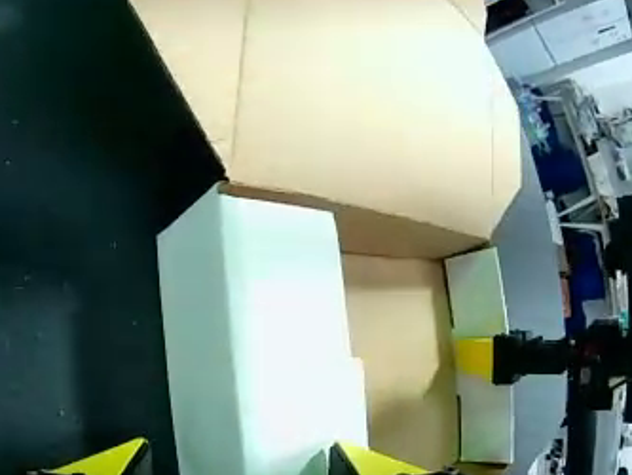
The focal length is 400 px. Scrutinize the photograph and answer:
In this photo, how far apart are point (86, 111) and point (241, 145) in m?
0.063

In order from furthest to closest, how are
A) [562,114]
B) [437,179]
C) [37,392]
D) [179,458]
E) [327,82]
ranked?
[562,114]
[437,179]
[327,82]
[179,458]
[37,392]

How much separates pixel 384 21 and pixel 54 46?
13.1cm

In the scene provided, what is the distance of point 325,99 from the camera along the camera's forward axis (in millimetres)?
128

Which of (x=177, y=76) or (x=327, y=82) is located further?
(x=327, y=82)

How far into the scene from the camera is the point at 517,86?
10.570 ft

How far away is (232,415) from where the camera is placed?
0.296ft

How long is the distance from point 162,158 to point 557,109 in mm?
4812

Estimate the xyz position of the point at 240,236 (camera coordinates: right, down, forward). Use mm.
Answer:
(-20, 0, 104)

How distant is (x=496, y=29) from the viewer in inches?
126.93

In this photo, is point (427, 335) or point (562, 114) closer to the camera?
point (427, 335)

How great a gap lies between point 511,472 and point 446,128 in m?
0.317

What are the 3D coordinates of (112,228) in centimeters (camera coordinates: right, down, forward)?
(-6.4, -0.4, 11.7)

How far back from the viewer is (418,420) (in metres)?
0.200

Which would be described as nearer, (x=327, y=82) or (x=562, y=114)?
(x=327, y=82)

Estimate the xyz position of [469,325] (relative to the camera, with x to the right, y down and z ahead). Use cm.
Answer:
(9.9, 5.2, 23.7)

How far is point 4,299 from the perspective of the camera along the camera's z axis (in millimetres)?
87

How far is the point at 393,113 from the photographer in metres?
0.155

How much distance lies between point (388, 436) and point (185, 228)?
0.463 feet

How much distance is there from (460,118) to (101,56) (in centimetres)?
16.9

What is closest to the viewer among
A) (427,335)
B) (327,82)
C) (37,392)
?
(37,392)

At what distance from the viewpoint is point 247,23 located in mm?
104

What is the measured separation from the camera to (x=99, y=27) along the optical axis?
5.16 inches
